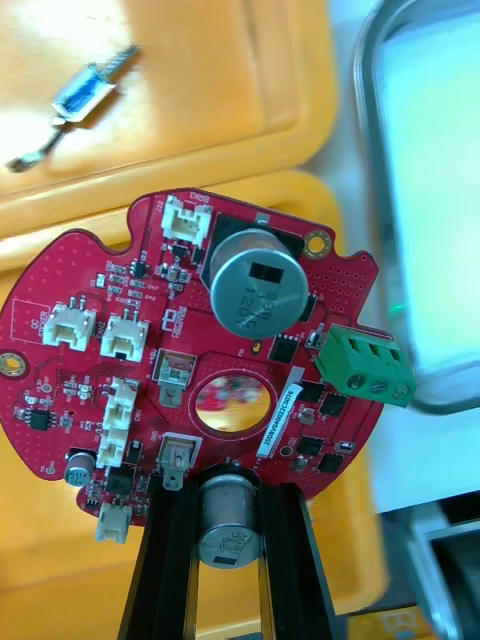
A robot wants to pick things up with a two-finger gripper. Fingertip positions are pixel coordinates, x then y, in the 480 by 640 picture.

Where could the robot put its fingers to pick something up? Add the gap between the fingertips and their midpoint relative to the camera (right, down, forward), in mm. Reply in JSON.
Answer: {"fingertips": [[71, 59], [120, 117]], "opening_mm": 38, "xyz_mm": [-74, -122, 215]}

